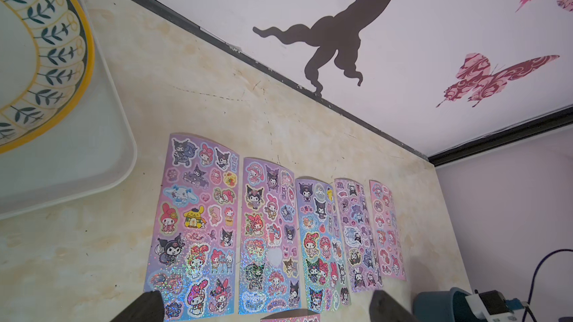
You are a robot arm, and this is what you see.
Which half of the photo should I crop off to keep the part of the white tray at pixel 104,180, left or right?
Answer:
right
Was the camera aimed too far left to have the patterned plate at pixel 26,101 centred?
Answer:
no
